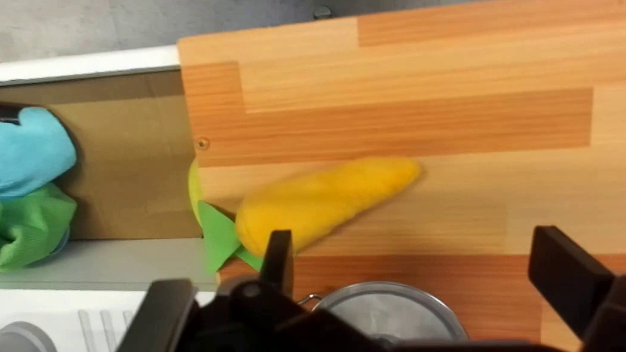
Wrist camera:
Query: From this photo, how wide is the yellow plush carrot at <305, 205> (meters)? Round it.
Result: approx. 0.03 meters
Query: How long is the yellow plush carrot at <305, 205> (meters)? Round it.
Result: approx. 0.11 meters
